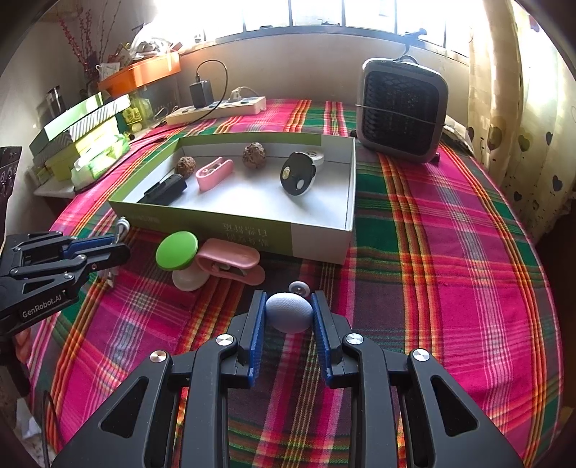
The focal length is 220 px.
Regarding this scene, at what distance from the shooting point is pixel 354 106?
442 millimetres

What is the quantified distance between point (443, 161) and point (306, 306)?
323 mm

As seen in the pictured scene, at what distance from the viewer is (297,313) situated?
10.5cm

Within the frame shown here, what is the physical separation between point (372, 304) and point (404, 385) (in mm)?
77

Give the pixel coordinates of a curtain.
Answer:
(522,108)

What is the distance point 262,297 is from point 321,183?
147 mm

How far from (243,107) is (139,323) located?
44.2cm

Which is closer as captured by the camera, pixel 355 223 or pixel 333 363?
pixel 333 363

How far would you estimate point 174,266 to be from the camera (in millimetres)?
129

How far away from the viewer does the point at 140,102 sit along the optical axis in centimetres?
44.3

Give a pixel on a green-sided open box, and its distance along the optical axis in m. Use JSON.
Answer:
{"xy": [317, 238], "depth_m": 0.141}

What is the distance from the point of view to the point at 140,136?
0.455m

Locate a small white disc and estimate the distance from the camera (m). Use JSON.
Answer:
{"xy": [299, 287], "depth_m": 0.126}

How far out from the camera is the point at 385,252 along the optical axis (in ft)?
0.532

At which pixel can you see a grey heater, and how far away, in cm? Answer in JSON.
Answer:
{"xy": [403, 110], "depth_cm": 20.5}

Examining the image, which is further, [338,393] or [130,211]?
[130,211]

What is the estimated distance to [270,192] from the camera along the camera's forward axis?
8.51 inches

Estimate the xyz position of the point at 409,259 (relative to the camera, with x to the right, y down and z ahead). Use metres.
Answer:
(0.098, 0.014, 0.156)

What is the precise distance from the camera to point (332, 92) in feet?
1.637

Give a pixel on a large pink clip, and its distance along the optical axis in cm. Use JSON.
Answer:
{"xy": [230, 259], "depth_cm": 13.9}

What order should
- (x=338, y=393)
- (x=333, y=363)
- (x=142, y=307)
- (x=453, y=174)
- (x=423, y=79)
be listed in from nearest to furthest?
(x=333, y=363) → (x=338, y=393) → (x=142, y=307) → (x=423, y=79) → (x=453, y=174)

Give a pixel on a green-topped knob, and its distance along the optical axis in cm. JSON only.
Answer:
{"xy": [177, 251], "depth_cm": 13.7}

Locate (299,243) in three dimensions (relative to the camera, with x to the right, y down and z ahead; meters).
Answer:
(0.009, 0.001, 0.148)
